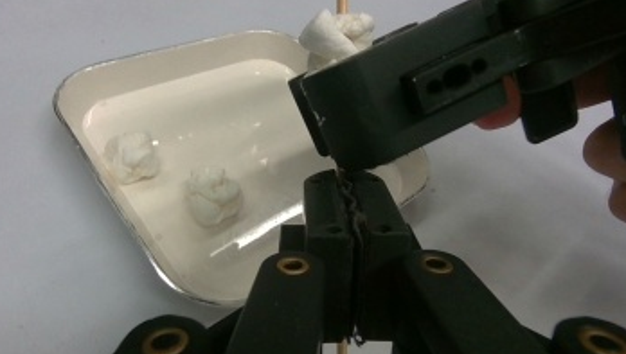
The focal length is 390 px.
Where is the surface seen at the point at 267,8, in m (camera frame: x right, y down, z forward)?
(-0.037, -0.135, 0.315)

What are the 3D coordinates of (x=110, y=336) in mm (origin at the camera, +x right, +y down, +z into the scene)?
(-74, 58, 138)

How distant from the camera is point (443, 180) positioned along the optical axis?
233 millimetres

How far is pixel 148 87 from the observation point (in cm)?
22.2

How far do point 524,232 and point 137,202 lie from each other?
0.20 meters

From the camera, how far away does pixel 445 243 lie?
0.20 m

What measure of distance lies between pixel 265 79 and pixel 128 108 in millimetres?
85

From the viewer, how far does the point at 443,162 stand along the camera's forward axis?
0.24 m

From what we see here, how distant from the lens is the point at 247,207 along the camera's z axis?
18.6 centimetres

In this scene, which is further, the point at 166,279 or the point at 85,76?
the point at 85,76

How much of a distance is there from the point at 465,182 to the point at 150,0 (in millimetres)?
251

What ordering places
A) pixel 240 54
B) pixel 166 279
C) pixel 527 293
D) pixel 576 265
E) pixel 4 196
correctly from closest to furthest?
pixel 166 279, pixel 4 196, pixel 527 293, pixel 576 265, pixel 240 54

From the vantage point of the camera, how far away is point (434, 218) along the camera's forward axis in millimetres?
212

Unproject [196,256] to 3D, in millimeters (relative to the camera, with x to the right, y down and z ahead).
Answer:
(-50, 34, 164)

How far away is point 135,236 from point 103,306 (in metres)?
0.03

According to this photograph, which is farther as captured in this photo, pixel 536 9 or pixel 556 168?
pixel 556 168

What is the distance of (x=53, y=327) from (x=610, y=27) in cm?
18.0

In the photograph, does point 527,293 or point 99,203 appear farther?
point 527,293

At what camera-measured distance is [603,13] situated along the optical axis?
0.07 m

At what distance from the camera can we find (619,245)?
23.3 centimetres

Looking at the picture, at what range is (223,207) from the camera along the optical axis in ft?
0.57

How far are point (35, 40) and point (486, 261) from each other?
0.29 m

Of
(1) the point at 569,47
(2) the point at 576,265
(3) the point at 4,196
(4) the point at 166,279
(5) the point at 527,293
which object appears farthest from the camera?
(2) the point at 576,265
